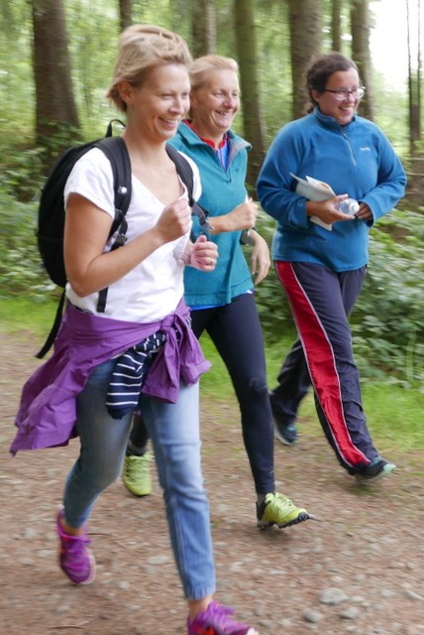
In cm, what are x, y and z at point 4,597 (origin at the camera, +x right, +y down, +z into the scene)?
(-84, 114, 355)

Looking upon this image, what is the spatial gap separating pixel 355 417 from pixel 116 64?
2.50 m

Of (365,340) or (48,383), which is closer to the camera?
(48,383)

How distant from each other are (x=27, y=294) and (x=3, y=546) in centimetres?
545

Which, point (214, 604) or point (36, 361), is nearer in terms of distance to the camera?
point (214, 604)

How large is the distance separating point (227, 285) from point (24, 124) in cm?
1332

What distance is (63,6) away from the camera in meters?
13.2

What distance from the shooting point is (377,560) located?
4086 mm

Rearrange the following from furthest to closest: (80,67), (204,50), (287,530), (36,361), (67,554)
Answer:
(80,67) → (204,50) → (36,361) → (287,530) → (67,554)

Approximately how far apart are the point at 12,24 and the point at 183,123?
10340 mm

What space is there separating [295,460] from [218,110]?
233cm

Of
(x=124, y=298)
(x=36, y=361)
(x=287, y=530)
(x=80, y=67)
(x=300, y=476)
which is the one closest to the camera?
(x=124, y=298)

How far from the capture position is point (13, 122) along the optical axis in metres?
16.7

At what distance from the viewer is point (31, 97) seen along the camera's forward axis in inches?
754

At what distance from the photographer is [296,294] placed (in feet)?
16.1

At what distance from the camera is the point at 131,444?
4707mm

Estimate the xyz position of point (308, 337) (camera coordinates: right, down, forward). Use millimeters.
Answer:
(544, 114, 4926)

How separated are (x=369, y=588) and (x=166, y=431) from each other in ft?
4.42

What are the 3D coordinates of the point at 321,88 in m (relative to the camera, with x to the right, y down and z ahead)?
(0.60, -1.25, 4.79)

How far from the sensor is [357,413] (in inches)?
189

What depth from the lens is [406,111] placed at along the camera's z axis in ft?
83.9

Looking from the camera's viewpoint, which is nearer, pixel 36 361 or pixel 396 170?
pixel 396 170

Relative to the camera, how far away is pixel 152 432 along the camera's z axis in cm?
312
